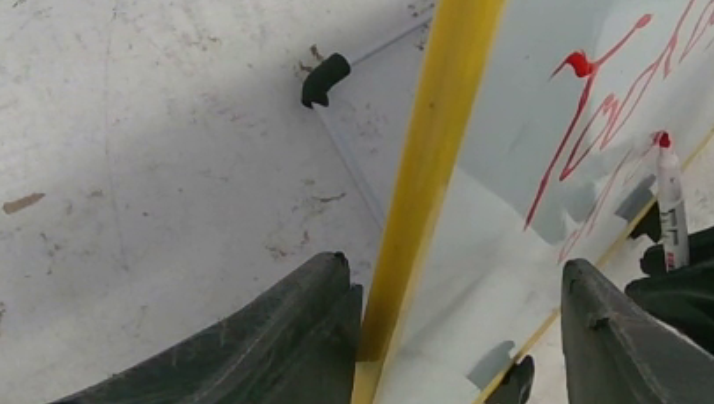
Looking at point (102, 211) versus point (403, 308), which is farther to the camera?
point (102, 211)

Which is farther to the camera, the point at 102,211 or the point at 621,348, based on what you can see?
the point at 102,211

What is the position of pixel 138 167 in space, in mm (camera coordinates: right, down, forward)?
(-76, -12, 285)

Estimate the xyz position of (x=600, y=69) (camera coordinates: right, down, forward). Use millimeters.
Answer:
(46, -25, 138)

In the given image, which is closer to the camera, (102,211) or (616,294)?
(616,294)

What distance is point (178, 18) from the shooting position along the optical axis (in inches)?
11.81

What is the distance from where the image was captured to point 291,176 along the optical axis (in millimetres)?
315

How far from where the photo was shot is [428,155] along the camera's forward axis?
104mm

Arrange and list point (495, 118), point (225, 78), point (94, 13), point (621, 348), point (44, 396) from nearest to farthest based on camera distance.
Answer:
point (621, 348) → point (495, 118) → point (44, 396) → point (94, 13) → point (225, 78)

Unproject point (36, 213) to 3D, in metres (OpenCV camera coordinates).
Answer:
(-0.103, 0.004, 0.267)

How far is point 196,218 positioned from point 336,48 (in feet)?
0.320

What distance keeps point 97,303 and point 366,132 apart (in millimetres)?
128

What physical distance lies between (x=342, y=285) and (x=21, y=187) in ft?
0.554

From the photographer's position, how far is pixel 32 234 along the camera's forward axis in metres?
0.265

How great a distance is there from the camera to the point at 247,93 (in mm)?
311

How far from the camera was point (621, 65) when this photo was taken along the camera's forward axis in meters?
0.146

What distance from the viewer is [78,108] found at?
27.8 centimetres

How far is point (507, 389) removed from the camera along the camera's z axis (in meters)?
0.328

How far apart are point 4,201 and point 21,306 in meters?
0.034

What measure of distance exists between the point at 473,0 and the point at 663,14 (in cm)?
7.9

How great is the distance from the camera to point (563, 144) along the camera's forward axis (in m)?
0.151

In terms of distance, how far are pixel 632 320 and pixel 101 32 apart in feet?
0.773

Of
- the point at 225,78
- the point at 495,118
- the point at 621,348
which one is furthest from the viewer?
the point at 225,78
